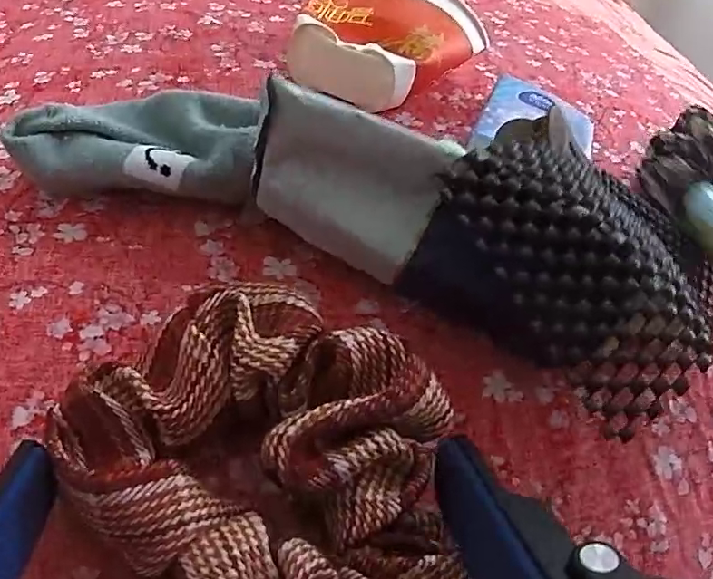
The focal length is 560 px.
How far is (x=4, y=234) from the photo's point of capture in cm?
15.8

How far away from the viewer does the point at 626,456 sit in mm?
156

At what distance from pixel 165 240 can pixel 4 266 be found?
5.4cm

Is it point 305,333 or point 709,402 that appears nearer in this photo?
point 305,333

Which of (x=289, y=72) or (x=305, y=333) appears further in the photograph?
(x=289, y=72)

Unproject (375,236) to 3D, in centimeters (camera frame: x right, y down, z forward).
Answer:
(0.5, -1.5, 15.6)

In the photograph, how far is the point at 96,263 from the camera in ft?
0.522

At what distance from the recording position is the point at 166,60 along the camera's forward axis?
24.7cm

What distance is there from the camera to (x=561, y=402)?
163 millimetres

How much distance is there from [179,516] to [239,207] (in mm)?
116

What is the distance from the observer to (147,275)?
16.0 centimetres

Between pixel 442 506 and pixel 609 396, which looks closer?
pixel 442 506

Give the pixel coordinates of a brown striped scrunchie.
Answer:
(260,512)

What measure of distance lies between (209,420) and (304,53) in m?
0.171

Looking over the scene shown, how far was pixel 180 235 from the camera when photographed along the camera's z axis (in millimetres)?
174

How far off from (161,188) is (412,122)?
12.5 cm

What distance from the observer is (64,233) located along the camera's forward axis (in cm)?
16.4

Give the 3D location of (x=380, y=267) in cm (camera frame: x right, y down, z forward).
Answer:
(0.7, -0.6, 16.1)

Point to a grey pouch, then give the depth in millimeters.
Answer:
(340, 167), 152 millimeters

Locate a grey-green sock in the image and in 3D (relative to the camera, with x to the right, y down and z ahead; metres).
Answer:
(114, 150), at (-0.074, -0.044, 0.158)
